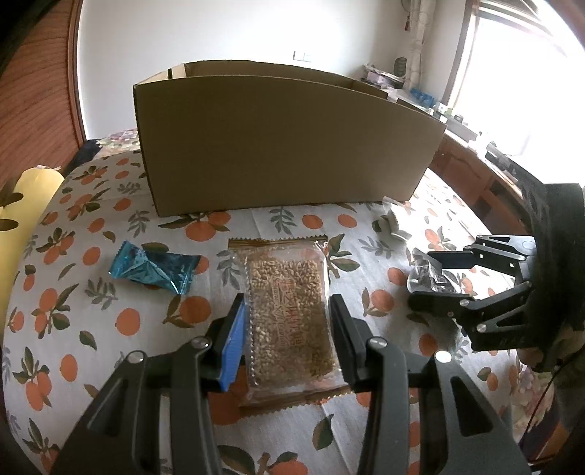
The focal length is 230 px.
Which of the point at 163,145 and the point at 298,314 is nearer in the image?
the point at 298,314

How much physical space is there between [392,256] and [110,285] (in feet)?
0.820

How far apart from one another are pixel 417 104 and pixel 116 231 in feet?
6.624

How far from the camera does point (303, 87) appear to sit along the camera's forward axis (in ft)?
0.431

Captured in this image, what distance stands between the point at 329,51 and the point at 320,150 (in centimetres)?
210.1

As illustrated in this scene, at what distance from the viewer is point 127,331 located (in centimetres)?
11.3

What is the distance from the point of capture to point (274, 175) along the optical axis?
0.621 ft

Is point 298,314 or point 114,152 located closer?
point 298,314

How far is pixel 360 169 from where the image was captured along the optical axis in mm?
211

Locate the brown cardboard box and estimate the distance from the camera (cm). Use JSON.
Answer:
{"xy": [285, 146], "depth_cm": 16.9}

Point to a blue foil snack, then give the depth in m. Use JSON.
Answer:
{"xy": [154, 270], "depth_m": 0.132}

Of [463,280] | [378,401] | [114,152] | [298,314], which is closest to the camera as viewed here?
[378,401]

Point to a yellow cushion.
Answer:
(22, 227)

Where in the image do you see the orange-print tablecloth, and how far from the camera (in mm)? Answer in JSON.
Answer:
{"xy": [110, 329], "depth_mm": 108}

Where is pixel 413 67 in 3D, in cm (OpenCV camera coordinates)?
(109.8, -156.5, 131.8)

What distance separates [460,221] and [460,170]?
1.175 meters

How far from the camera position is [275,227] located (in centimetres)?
20.2

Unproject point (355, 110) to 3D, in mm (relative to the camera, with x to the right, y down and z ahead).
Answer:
(53, -108, 157)

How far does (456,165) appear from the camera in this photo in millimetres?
1072

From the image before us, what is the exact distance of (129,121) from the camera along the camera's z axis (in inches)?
52.87

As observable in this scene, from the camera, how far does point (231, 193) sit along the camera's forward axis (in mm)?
191
